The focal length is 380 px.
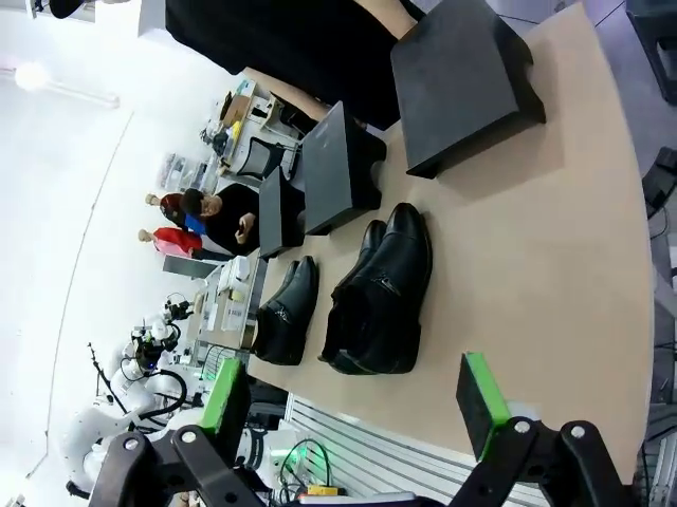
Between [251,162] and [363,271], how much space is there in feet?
13.772

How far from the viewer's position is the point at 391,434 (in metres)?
0.720

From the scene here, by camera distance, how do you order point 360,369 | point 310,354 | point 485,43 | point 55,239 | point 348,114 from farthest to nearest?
point 55,239
point 310,354
point 348,114
point 360,369
point 485,43

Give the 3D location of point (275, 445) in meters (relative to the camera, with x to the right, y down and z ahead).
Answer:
(-0.186, 0.535, 1.011)

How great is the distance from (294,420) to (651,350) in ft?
3.520

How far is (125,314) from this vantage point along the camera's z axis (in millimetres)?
4323

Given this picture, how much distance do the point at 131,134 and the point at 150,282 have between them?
2273mm

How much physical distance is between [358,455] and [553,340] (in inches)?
23.98

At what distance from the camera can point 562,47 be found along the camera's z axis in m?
0.396

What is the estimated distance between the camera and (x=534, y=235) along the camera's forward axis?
1.295 feet

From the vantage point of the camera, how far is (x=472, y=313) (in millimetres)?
452

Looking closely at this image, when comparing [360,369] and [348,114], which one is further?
[348,114]

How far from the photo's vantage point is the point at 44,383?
11.232ft

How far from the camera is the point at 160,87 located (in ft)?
15.064

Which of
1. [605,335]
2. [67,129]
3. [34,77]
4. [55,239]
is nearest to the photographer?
[605,335]

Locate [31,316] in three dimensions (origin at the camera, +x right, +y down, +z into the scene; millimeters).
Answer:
(-3749, 673, 3528)

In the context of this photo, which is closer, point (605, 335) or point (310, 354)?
point (605, 335)

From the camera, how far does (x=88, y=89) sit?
4349 mm

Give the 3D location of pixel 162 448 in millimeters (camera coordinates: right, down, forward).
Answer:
(-55, 59, 101)

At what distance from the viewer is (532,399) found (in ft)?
1.107

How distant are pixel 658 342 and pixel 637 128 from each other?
70.7 centimetres

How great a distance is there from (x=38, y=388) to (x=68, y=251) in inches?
69.68

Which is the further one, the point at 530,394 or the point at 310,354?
the point at 310,354
